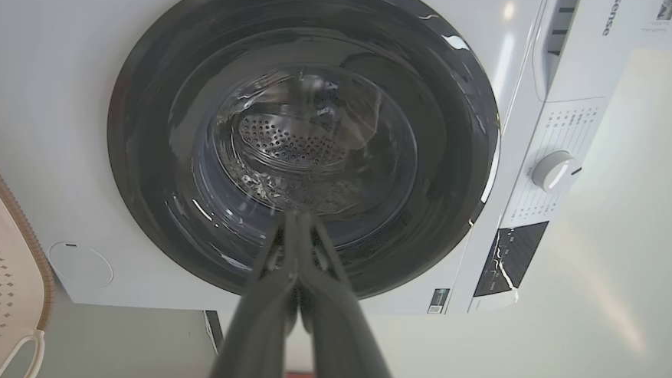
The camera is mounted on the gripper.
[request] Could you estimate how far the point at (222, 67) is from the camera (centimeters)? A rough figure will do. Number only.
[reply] 40
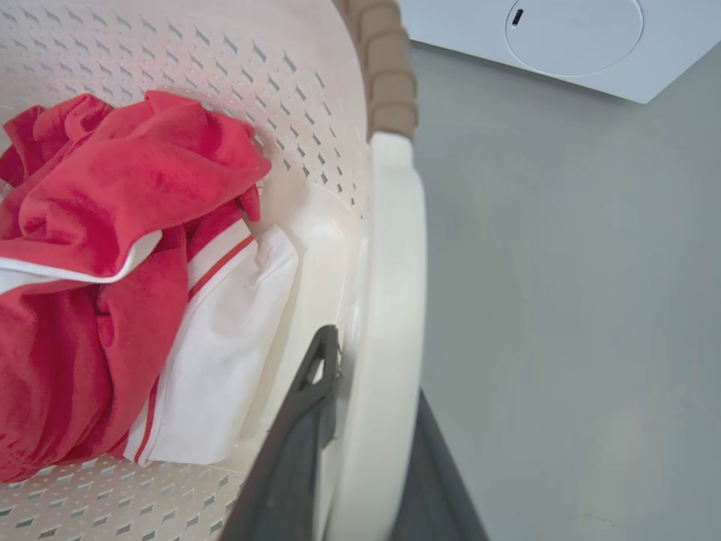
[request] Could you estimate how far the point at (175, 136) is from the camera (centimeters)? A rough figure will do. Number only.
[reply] 15
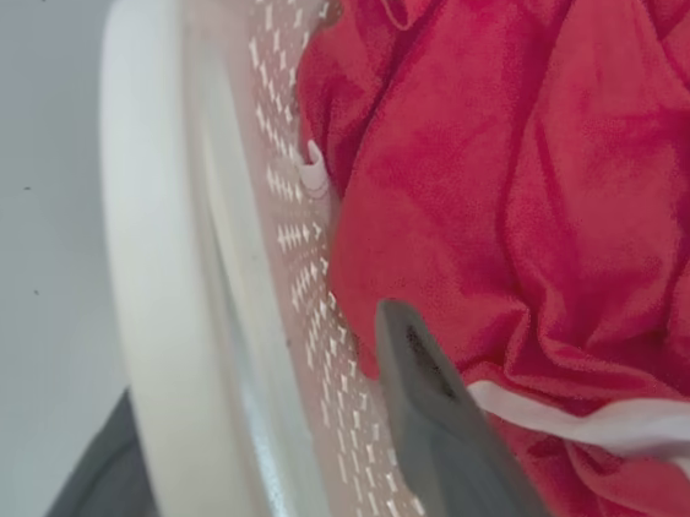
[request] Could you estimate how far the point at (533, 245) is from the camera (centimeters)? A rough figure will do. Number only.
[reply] 18
